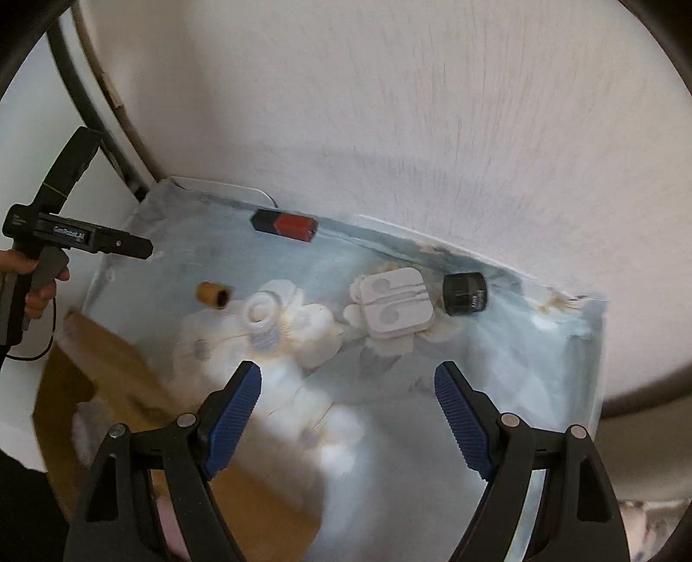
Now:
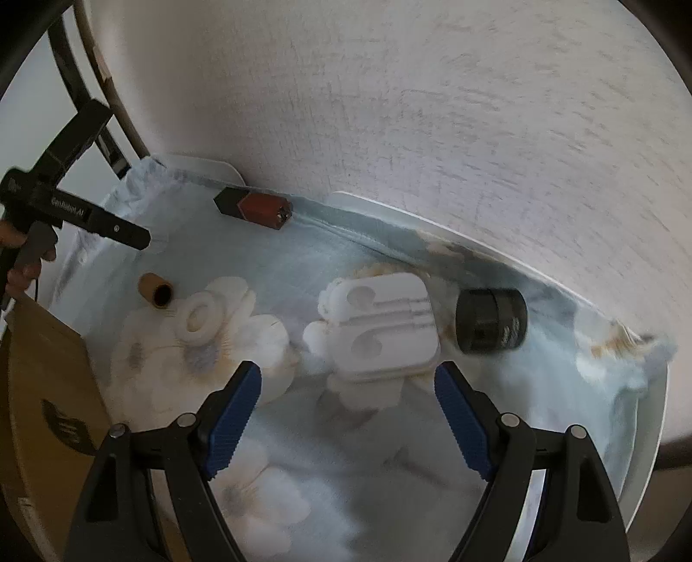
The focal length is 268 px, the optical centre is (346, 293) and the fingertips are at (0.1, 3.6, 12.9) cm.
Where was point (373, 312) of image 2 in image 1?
[390, 294]
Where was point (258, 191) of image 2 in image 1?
[288, 213]
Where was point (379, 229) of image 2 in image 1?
[386, 240]
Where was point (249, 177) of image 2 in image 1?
[279, 201]
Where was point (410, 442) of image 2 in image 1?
[423, 374]
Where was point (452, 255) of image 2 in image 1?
[436, 254]
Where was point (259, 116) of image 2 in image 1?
[290, 159]
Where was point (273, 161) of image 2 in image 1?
[301, 191]
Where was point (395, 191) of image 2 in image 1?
[398, 214]
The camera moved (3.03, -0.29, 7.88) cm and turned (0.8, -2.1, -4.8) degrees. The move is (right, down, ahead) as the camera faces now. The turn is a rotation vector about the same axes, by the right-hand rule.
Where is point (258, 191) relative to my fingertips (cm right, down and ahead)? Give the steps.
Same point in image 1: (288, 213)
Lens distortion: too large to triangulate
Estimated depth ~ 21.8 cm
Right of the camera ~ -7.9 cm
Down from the camera ~ -9.1 cm
Offset = (right, down, depth) - fingertips = (-7.9, -9.1, 21.8) - (0.1, 3.6, 12.9) = (-8.0, -12.7, 8.9) cm
Between the fingers? no
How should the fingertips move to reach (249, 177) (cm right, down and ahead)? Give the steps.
Same point in image 1: (279, 201)
Lens distortion: too large to triangulate
Estimated depth ~ 21.6 cm
Right of the camera ~ -8.8 cm
Down from the camera ~ -10.5 cm
Offset = (right, down, depth) - fingertips = (-8.8, -10.5, 21.6) - (0.1, 3.6, 12.9) = (-8.9, -14.1, 8.7) cm
Between the fingers? no
